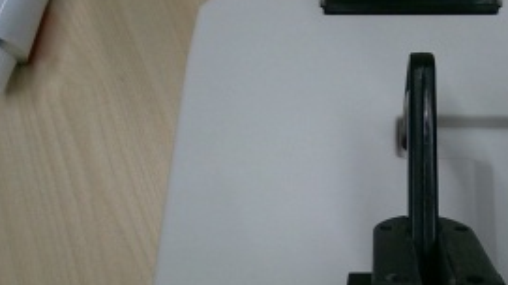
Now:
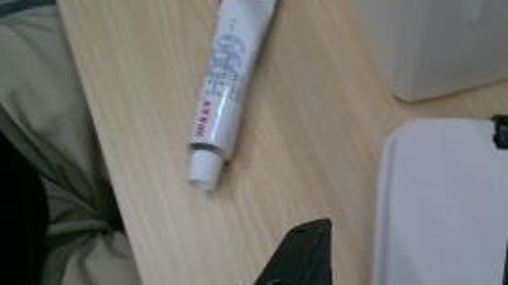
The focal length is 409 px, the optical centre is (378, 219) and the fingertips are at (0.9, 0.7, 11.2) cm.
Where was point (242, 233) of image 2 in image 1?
[43, 142]
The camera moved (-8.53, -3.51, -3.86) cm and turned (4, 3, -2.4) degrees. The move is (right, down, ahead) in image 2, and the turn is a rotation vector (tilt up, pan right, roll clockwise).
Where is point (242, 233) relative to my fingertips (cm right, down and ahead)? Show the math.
In image 1: (43, 142)
Lens distortion: small
Corrected for the turn = (43, 142) rotated by (-4, -3, 2.4) degrees = (13, 154)
Shift in x = 13 - 242 = -229 px
Pixels from centre = 13 - 378 = -365 px
Depth = (focal length * move right - pixels from centre * move ahead) / shift = (409 * (-8.53) - (-365) * (-3.86)) / (-229) = (-3488.77 - 1408.9) / (-229) = -4897.67 / (-229) = 21.4 cm
Right of the camera = (x - centre x) * depth / focal length = (242 - 378) * 21.4 / 409 = -7.1 cm
Down from the camera = (y - centre y) * depth / focal length = (233 - 219) * 21.4 / 409 = 0.7 cm
From the fingertips = (right, down, depth) - fingertips = (-7.1, 0.7, 21.4) - (0.9, 0.7, 11.2) = (-8.0, 0.0, 10.2) cm
Would the fingertips close on that exact spot? no
